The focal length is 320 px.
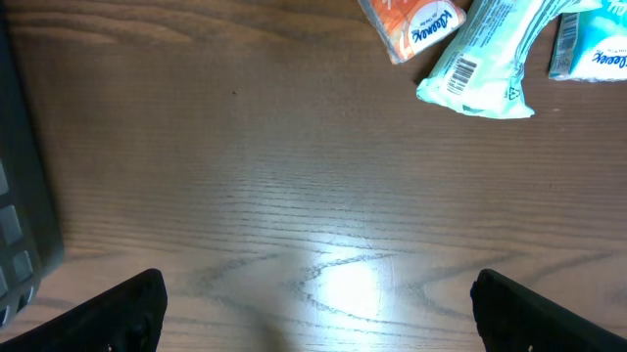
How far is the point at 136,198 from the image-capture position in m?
0.280

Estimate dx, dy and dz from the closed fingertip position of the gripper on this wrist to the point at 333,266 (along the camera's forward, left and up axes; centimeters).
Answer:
(19.7, -1.7, -4.9)

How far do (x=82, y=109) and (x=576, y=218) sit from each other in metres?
0.433

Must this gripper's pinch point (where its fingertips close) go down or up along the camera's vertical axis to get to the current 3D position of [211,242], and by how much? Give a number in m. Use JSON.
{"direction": "down", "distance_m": 0.027}

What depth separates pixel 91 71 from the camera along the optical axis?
0.831 feet

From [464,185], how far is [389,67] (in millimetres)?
118

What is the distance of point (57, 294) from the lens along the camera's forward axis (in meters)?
0.306

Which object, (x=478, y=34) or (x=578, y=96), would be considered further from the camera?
(x=578, y=96)

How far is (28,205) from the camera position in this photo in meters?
0.249

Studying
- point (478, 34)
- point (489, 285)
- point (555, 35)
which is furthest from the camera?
point (555, 35)

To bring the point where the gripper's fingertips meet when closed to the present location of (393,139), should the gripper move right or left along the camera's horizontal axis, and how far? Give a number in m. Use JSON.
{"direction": "right", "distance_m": 0.065}

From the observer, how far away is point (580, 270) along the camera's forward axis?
28.9cm

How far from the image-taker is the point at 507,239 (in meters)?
0.283

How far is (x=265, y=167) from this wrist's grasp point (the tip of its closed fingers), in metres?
0.185

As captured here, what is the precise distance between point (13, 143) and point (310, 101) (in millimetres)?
228

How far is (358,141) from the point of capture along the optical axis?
0.263 m

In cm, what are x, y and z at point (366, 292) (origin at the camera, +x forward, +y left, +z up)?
(29.9, -4.8, -10.9)

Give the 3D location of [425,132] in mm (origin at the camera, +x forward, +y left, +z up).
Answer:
(261, -90, 36)

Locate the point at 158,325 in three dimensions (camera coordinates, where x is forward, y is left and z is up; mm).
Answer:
(95, 48, -45)

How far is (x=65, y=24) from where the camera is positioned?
0.805 feet

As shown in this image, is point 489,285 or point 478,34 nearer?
point 489,285

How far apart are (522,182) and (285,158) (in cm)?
20.3

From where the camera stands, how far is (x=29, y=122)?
264 millimetres

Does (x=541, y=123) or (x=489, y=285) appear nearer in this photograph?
(x=489, y=285)

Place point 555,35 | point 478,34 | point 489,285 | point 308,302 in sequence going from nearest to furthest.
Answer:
point 489,285 → point 478,34 → point 555,35 → point 308,302

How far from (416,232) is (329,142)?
0.368ft
